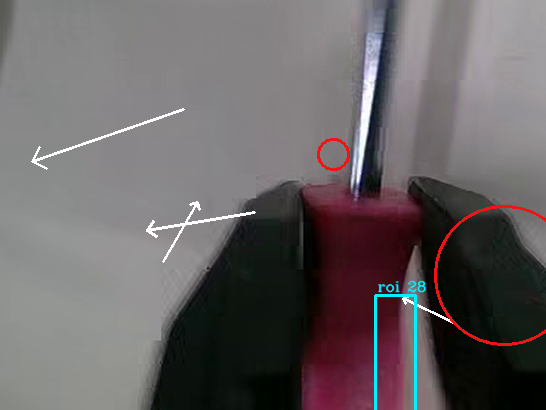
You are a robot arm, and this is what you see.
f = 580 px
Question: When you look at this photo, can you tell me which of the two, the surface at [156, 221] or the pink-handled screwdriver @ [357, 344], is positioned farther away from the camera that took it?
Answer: The surface at [156, 221], it's more distant.

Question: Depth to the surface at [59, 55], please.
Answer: 0.121 metres, roughly.

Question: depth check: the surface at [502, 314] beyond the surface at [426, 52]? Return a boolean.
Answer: false

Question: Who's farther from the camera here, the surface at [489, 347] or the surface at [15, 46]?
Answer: It would be the surface at [15, 46].

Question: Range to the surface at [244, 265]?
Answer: About 0.073 metres from the camera.

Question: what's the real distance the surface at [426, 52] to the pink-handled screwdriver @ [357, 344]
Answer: About 0.053 metres apart.

